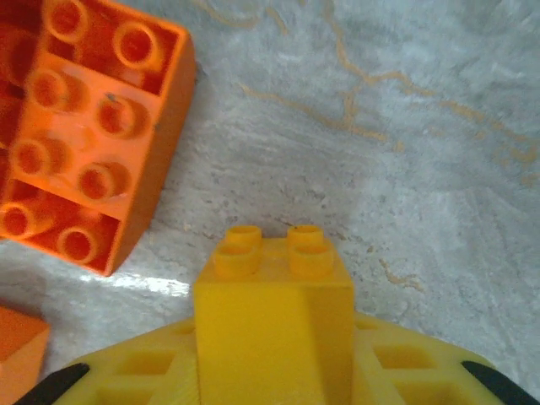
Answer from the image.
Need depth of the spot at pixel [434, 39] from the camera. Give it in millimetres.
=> 87mm.
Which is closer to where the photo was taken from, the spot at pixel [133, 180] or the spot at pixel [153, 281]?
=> The spot at pixel [133, 180].
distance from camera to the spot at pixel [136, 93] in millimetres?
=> 75mm.
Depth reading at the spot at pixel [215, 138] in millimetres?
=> 95mm.
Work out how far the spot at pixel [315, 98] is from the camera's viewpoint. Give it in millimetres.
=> 92mm.
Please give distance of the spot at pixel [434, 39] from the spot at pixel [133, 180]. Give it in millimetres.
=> 86mm.
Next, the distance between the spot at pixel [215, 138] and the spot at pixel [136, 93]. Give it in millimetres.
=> 26mm.
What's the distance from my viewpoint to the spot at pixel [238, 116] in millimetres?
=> 94mm.
